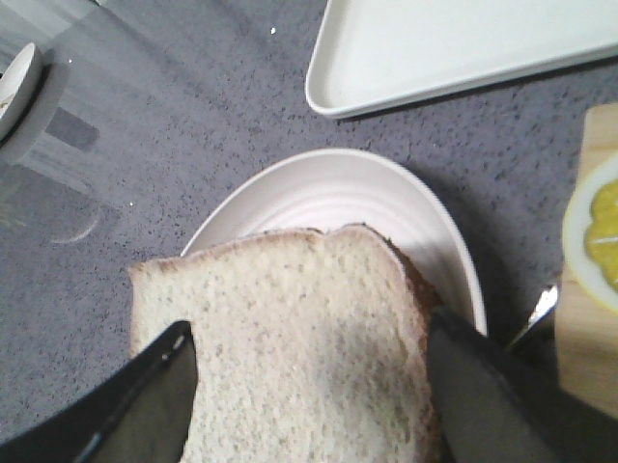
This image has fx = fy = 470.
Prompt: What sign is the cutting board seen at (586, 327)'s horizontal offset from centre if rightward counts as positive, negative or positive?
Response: Positive.

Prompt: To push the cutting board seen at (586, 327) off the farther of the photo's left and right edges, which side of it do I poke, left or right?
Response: Right.

